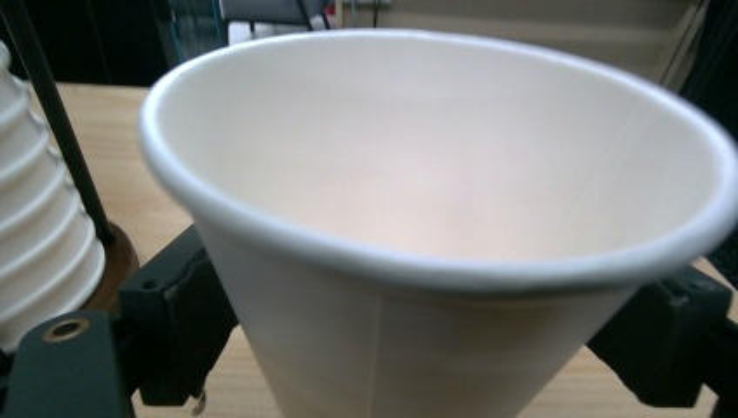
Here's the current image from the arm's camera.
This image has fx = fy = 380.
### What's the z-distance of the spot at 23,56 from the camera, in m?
0.127 metres

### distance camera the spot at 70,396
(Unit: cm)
4.8 centimetres

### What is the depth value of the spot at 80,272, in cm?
14.4 centimetres

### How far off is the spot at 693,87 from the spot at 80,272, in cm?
137.4 centimetres

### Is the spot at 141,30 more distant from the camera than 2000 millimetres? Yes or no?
No

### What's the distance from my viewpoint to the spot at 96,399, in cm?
4.8 centimetres

